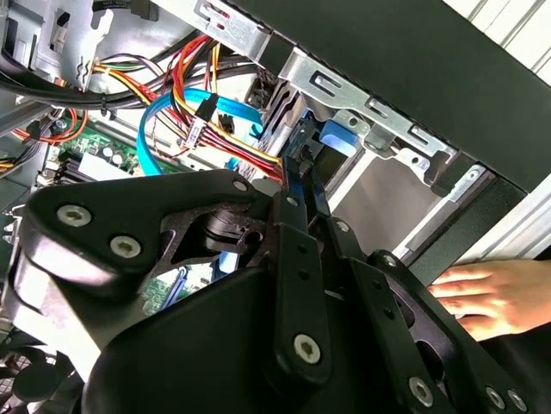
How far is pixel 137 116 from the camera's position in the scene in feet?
0.969

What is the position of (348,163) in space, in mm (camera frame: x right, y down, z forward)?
(35, -20, 164)

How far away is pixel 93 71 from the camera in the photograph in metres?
0.230

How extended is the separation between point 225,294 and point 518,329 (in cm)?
44.0

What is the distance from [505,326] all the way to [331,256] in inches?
15.13

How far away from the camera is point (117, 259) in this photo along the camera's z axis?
66mm

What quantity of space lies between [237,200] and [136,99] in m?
0.179

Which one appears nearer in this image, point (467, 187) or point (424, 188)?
point (467, 187)

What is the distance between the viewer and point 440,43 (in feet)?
0.386

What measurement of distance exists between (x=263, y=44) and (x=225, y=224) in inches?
2.58

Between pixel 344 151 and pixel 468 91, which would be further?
pixel 344 151

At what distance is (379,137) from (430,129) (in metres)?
0.028

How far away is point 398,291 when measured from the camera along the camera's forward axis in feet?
0.367

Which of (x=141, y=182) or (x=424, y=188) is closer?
(x=141, y=182)

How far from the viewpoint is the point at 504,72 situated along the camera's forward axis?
4.82 inches

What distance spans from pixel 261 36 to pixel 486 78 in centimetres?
8.4

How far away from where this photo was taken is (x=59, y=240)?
0.208 feet

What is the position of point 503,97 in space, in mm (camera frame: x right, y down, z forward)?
(87, -41, 127)

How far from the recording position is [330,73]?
125 mm

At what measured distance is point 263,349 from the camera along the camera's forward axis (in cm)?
6.7

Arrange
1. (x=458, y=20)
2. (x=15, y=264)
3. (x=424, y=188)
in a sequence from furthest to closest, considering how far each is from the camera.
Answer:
(x=424, y=188) → (x=458, y=20) → (x=15, y=264)

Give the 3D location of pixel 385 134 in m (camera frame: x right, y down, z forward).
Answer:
(0.052, -0.033, 0.158)

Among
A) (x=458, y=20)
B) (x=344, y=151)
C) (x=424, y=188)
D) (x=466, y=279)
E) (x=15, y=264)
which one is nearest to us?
(x=15, y=264)
